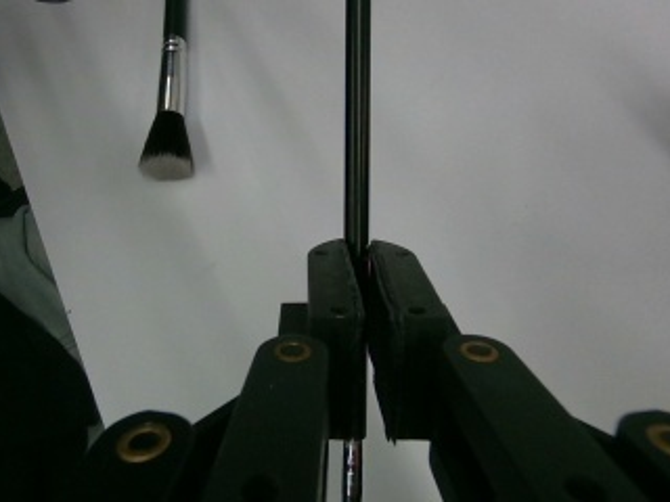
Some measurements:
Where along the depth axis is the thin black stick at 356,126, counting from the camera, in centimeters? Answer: It's 8.6 cm away.
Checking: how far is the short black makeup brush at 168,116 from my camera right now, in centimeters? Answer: Approximately 21.5 cm.
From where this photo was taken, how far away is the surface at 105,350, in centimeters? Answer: Maybe 20.0 cm.
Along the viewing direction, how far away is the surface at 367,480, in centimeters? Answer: Roughly 17.4 cm.
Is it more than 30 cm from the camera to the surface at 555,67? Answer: nope
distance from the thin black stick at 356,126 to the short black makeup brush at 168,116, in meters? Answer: It comes to 0.159 m.
